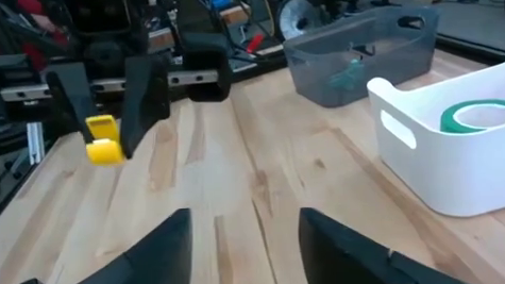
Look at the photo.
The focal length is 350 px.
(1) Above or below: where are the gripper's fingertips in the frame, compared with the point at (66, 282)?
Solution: In the frame, the gripper's fingertips are above the point at (66, 282).
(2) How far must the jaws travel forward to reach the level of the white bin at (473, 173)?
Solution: About 0.131 m, forward only.
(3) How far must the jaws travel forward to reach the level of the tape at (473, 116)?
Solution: About 0.198 m, forward only.
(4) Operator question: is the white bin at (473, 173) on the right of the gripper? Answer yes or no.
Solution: Yes.
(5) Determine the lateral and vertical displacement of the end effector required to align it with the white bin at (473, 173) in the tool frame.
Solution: Move the gripper 0.170 m to the right and 0.033 m down.
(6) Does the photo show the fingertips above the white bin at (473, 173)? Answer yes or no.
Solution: No.
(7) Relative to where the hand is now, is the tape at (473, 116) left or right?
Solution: Right, I think.
